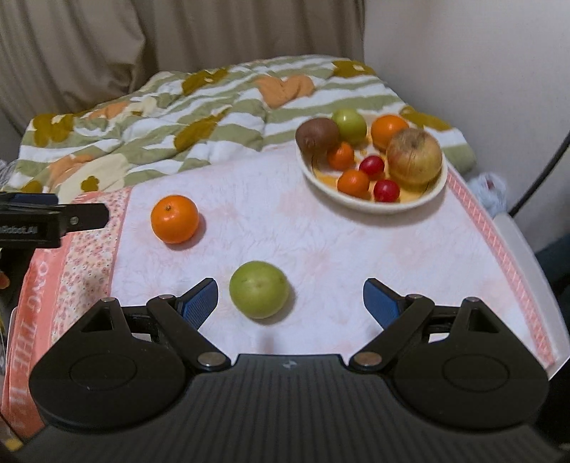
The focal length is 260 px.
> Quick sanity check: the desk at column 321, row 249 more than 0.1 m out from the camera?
yes
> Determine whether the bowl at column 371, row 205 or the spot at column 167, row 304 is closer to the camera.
the spot at column 167, row 304
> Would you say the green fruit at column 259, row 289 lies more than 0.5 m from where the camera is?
no
